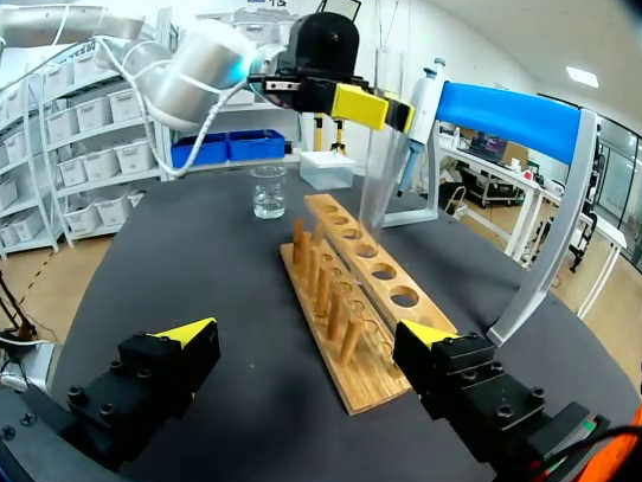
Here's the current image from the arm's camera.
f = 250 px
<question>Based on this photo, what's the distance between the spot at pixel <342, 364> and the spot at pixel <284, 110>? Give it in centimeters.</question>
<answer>My estimate is 236.5 cm.</answer>
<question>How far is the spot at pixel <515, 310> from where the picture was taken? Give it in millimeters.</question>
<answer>It's about 200 mm away.</answer>
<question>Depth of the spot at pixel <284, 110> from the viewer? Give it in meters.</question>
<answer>The camera is 2.114 m from the spot at pixel <284, 110>.</answer>
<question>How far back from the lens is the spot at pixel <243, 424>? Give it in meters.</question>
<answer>The spot at pixel <243, 424> sits about 0.149 m away.</answer>
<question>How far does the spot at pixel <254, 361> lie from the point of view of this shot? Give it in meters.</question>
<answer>It's 0.203 m away.</answer>
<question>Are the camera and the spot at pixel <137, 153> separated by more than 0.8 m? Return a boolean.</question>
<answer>true</answer>
